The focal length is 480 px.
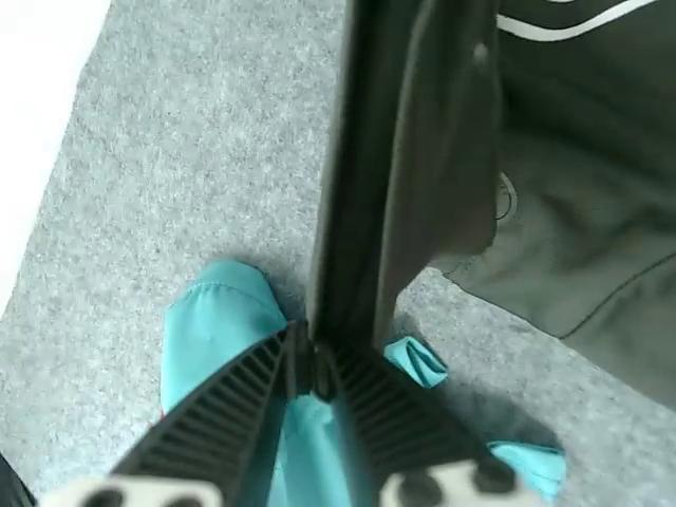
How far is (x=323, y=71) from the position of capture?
0.259 m

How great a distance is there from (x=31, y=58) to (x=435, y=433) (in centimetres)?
37.9

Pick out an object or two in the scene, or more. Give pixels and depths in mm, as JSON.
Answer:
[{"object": "teal shirt", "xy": [211, 327], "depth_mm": 239}]

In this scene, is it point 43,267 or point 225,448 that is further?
point 43,267

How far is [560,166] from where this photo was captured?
19.7 cm

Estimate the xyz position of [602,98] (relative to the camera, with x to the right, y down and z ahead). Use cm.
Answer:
(10.8, -6.4, 19.5)

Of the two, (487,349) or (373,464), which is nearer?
(373,464)

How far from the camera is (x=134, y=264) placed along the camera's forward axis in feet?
1.151

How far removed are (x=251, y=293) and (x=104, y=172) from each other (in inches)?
7.01

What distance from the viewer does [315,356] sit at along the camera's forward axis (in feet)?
0.402

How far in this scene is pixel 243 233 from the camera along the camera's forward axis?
29.7cm

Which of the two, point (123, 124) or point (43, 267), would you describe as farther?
point (43, 267)

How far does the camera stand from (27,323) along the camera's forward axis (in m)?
0.433

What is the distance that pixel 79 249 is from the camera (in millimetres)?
382

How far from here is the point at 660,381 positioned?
20.2 cm

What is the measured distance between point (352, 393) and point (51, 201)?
387 millimetres

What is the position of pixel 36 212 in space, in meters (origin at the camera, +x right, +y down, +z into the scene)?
(-0.256, -0.036, 0.408)

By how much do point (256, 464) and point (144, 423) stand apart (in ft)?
1.061
